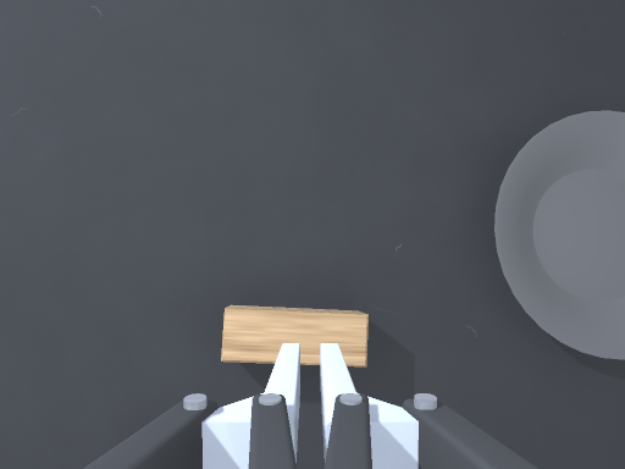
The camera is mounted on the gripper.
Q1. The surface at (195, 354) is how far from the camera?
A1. 284 millimeters

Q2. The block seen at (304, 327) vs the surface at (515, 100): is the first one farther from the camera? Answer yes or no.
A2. no

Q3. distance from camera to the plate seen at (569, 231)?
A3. 306 millimeters

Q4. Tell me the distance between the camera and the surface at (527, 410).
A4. 296 millimeters

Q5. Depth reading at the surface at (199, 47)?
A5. 305 millimeters

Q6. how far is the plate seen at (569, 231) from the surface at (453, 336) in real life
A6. 105 millimeters

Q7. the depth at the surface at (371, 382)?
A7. 291 millimeters

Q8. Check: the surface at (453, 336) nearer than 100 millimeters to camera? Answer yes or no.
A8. no

